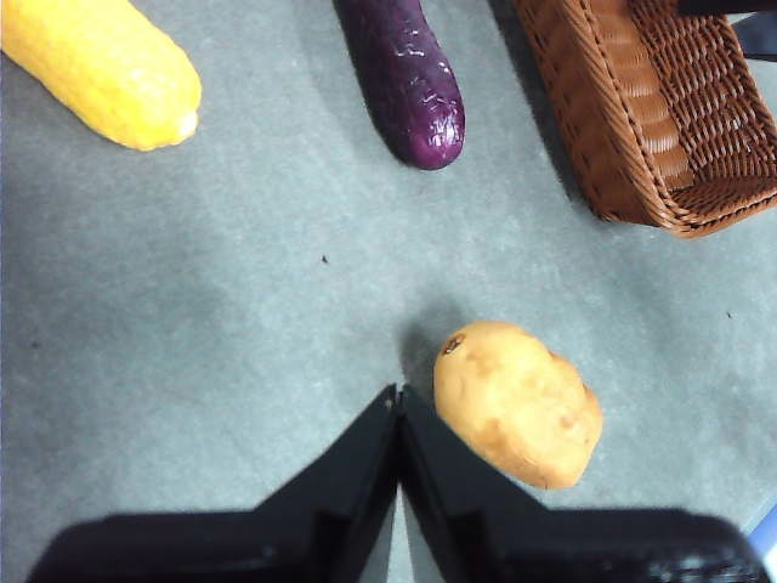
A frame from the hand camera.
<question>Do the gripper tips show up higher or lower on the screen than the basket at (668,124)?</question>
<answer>Lower</answer>
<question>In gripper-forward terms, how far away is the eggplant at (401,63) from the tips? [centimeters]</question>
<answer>18.6 cm</answer>
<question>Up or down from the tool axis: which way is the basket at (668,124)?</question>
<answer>Up</answer>
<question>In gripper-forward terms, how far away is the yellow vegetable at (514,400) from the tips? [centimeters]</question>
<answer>8.6 cm</answer>
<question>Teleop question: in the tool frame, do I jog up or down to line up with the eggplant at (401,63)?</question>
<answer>Up</answer>
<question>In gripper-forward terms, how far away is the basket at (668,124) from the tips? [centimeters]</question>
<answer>35.2 cm</answer>
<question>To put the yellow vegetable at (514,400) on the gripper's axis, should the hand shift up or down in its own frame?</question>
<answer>Down</answer>
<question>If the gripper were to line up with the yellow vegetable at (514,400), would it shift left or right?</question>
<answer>Right</answer>
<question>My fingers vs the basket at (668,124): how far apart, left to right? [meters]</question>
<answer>Right 0.218 m</answer>
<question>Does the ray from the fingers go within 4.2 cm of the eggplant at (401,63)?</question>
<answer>No</answer>
